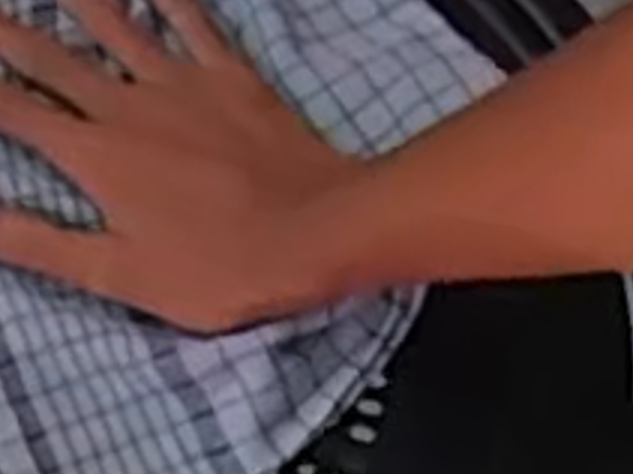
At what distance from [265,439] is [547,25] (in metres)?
0.194

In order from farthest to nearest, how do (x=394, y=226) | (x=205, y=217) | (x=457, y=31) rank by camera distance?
(x=457, y=31) > (x=205, y=217) > (x=394, y=226)

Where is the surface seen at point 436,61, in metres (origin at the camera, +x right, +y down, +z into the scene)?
(0.044, -0.064, 0.668)

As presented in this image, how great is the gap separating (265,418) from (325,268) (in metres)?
0.073

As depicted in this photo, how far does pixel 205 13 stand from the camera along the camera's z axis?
684 mm

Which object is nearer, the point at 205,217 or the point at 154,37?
the point at 205,217

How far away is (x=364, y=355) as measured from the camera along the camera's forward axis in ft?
2.110

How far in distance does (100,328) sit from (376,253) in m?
0.127

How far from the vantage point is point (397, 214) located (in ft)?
1.750

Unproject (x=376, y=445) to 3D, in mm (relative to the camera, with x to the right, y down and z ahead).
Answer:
(20, 71, 634)

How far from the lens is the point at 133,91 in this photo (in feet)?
2.160

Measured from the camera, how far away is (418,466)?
63.3 cm

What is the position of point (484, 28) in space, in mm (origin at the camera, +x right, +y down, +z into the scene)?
(63, -79, 695)

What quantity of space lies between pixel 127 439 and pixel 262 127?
119mm

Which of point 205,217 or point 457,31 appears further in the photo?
point 457,31

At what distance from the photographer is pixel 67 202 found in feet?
2.132

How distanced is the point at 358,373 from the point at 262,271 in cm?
6.0

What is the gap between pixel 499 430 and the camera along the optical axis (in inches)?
24.99

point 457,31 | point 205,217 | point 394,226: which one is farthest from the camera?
point 457,31

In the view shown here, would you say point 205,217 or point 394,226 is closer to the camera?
point 394,226

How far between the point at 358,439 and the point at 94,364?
0.095 m

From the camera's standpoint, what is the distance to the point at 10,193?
2.133 ft

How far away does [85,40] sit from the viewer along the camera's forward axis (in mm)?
681
